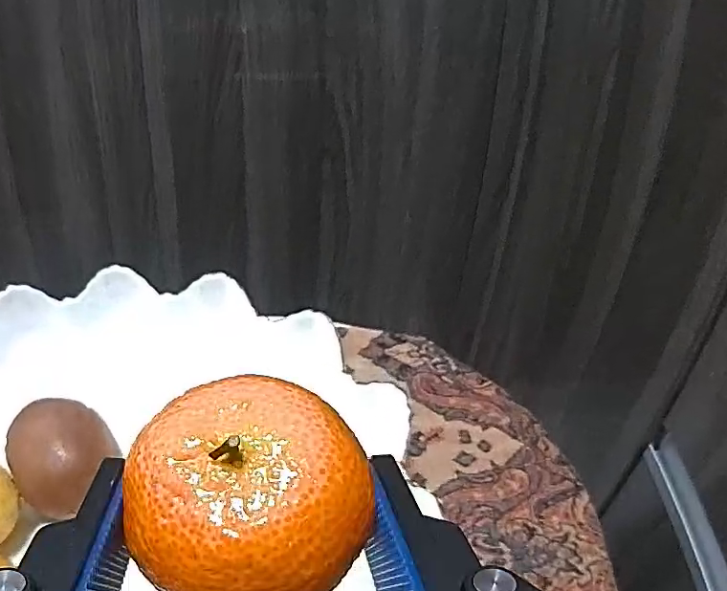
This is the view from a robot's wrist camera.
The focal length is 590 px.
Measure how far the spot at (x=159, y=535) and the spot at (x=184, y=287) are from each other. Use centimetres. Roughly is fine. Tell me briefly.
The distance from the spot at (x=159, y=535) to the spot at (x=184, y=287) is 72 centimetres.
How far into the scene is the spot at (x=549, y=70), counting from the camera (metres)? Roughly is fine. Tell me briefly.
The camera sees the spot at (x=549, y=70) at a depth of 0.61 metres.
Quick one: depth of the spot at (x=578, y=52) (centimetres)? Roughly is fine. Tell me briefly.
From where the picture was taken, the spot at (x=578, y=52) is about 53 centimetres away.
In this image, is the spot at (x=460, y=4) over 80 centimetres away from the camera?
No
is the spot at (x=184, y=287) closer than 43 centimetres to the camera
No
